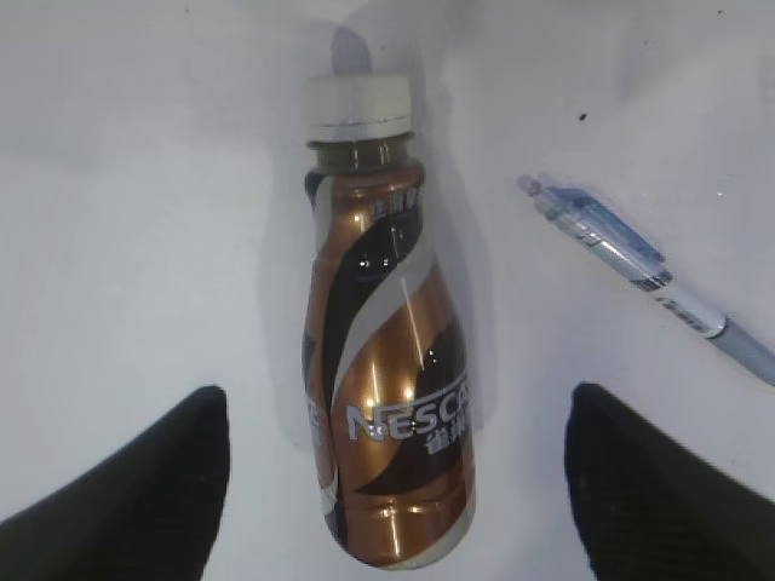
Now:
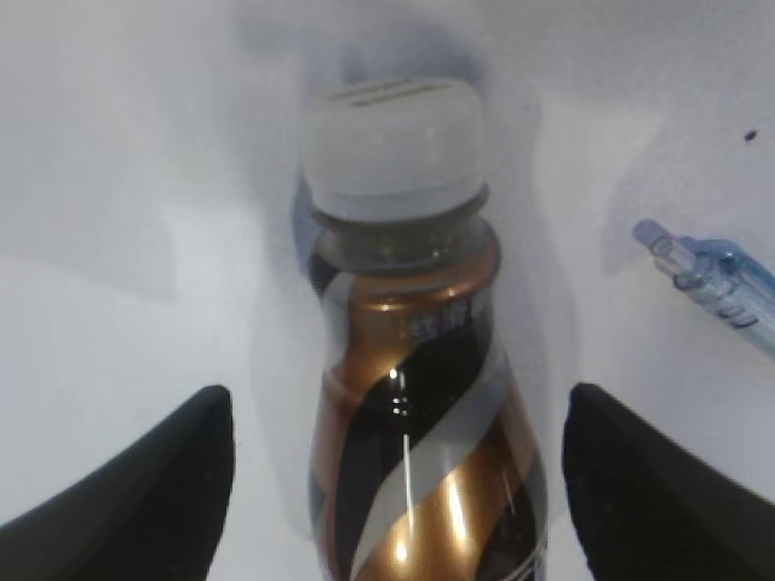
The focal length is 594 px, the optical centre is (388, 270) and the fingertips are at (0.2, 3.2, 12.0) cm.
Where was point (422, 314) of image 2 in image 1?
[376, 198]
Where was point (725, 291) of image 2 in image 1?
[577, 218]
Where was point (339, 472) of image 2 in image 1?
[325, 319]
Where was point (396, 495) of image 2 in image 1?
[362, 327]
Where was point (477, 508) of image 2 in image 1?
[416, 335]
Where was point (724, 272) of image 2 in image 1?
[576, 207]
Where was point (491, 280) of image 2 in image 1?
[418, 185]
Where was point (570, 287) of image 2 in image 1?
[479, 224]
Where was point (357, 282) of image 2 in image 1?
[336, 181]
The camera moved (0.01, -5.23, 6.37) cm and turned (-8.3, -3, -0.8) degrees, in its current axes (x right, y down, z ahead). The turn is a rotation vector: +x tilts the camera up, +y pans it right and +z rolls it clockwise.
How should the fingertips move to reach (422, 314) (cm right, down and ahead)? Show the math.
In image 1: (376, 198)
Lens distortion: small
Corrected for the turn = (376, 198) rotated by (8.3, 3, 0.8) degrees = (409, 108)
Disparity in y = 108 - 314 = -206 px
Pixels from centre = 108 - 270 = -162 px
Depth = (focal length · move down - pixels from centre · move ahead) / disparity = (594 · (-5.23) - (-162) · 6.37) / (-206) = (-3106.62 - (-1031.94)) / (-206) = -2074.68 / (-206) = 10.1 cm
Right of the camera = (x - centre x) · depth / focal length = (422 - 388) · 10.1 / 594 = 0.6 cm
Down from the camera = (y - centre y) · depth / focal length = (314 - 270) · 10.1 / 594 = 0.7 cm
Offset = (right, down, depth) - fingertips = (0.6, 0.7, 10.1) - (0.2, 3.2, 12.0) = (0.4, -2.5, -1.9) cm
Between the fingers? no
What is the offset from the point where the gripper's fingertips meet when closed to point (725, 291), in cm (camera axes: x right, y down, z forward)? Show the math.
In image 1: (577, 218)
Lens distortion: small
Corrected for the turn = (577, 218) rotated by (8.3, 3, 0.8) degrees = (618, 131)
Disparity in y = 131 - 291 = -160 px
Pixels from centre = 131 - 270 = -139 px
Depth = (focal length · move down - pixels from centre · move ahead) / disparity = (594 · (-5.23) - (-139) · 6.37) / (-160) = (-3106.62 - (-885.43)) / (-160) = -2221.19 / (-160) = 13.9 cm
Right of the camera = (x - centre x) · depth / focal length = (725 - 388) · 13.9 / 594 = 7.9 cm
Down from the camera = (y - centre y) · depth / focal length = (291 - 270) · 13.9 / 594 = 0.5 cm
Offset = (right, down, depth) - fingertips = (7.9, 0.5, 13.9) - (0.2, 3.2, 12.0) = (7.7, -2.7, 1.9) cm
Between the fingers? no
